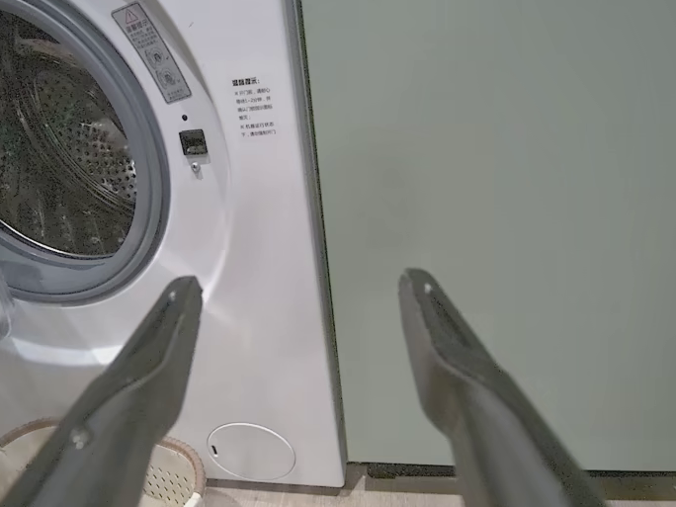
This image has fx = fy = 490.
point (629, 406) camera distance: 51.5 cm
point (550, 96) camera distance: 35.9 cm
point (531, 99) camera distance: 36.0 cm
point (414, 177) camera distance: 39.7 cm
point (594, 240) camera distance: 41.9 cm
point (571, 199) camera distance: 40.0 cm
point (120, 280) distance to camera: 49.6 cm
